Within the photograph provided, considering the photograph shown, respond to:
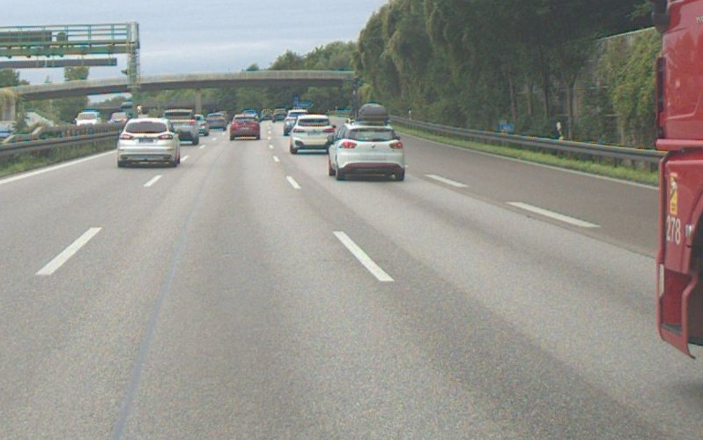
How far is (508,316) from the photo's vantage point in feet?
37.5

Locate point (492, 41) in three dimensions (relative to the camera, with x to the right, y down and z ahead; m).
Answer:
(7.05, -8.52, 71.84)

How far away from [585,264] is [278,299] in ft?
15.2

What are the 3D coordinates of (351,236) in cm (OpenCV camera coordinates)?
(0, 20, 1877)

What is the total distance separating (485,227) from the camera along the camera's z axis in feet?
67.3

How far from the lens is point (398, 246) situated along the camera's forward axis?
17.6 metres

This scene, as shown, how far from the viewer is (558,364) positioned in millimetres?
9240

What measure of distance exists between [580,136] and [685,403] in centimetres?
5010

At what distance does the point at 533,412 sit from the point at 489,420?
404 millimetres

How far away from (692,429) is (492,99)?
2571 inches

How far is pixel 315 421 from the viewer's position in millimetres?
7514

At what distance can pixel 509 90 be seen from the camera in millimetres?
72927

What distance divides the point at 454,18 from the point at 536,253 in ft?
194

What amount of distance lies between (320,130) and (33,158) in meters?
16.2

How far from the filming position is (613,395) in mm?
8341

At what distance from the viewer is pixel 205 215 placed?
22577mm

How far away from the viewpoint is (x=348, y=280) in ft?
45.3

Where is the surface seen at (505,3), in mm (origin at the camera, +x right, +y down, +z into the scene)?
(6421, -8648, 59659)
